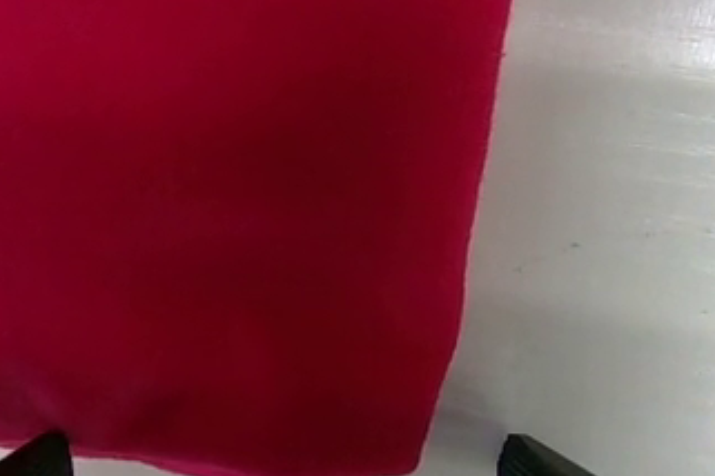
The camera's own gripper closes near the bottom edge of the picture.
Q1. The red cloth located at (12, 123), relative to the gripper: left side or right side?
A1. Left.

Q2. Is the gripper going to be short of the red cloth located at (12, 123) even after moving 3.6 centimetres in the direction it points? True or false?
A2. False.

